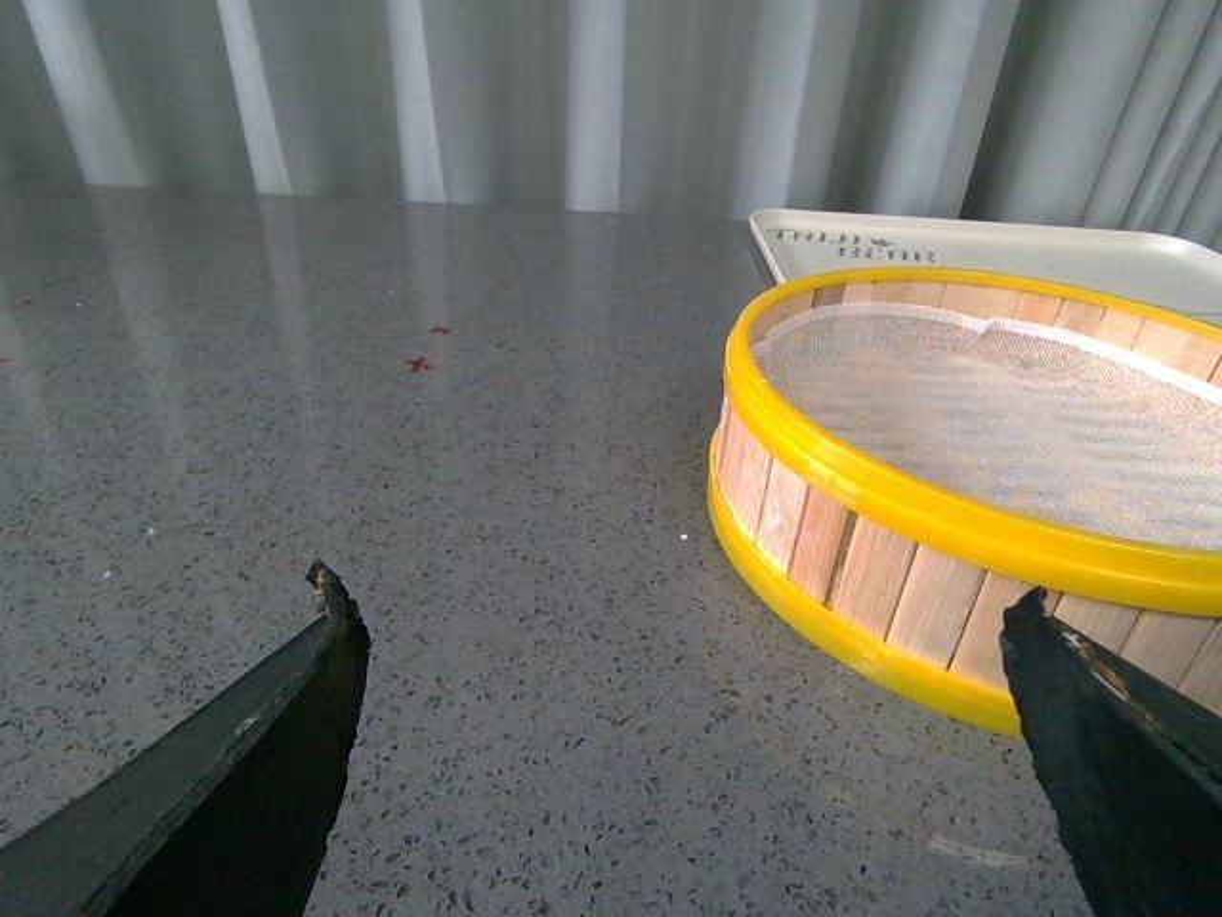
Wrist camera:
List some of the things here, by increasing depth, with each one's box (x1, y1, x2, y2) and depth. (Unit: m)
yellow rimmed wooden basket: [708, 267, 1222, 736], 0.213 m
white plastic tray: [750, 208, 1222, 325], 0.630 m
gray curtain: [0, 0, 1222, 248], 0.651 m

